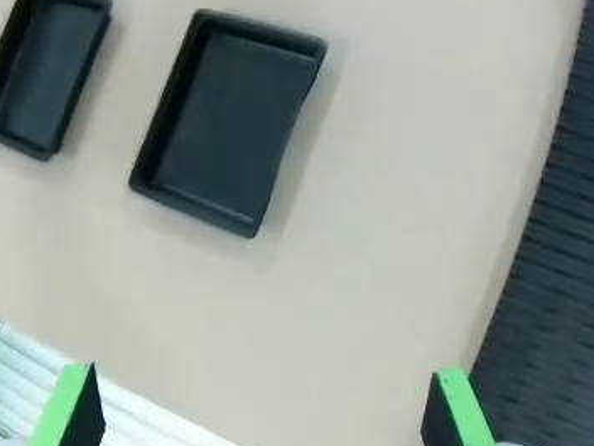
Which is at less depth: the spot at x=134, y=41 or the spot at x=88, y=382?
1) the spot at x=88, y=382 2) the spot at x=134, y=41
1
Let me know the depth of the spot at x=491, y=176.
1) 497 mm 2) 306 mm
1
From the camera, how far is the spot at x=294, y=384?
1) 1020 mm 2) 534 mm 3) 279 mm 4) 146 mm
2
